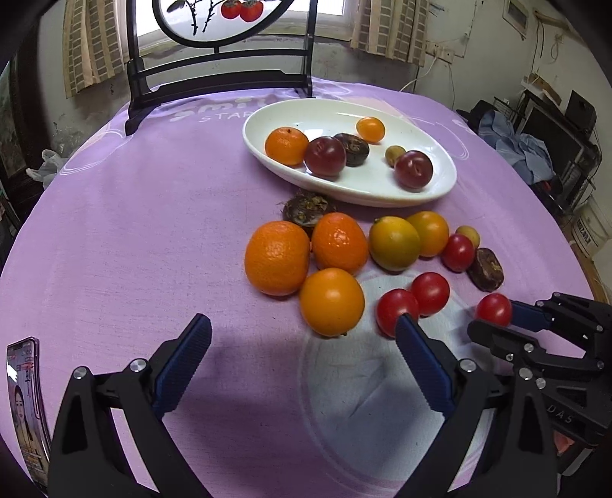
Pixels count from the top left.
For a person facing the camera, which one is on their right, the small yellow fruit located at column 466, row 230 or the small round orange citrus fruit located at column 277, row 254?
the small round orange citrus fruit
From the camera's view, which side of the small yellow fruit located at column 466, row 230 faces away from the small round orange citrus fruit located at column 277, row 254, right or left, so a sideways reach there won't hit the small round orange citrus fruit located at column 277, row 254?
right
